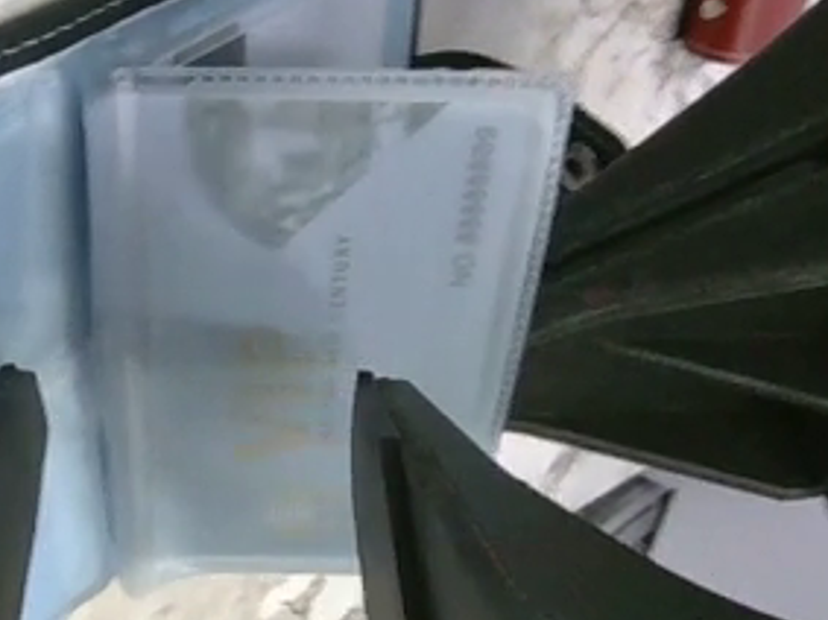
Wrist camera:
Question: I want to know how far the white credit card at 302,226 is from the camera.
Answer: 14.6 cm.

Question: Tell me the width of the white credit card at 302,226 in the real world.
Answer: 5.9 cm.

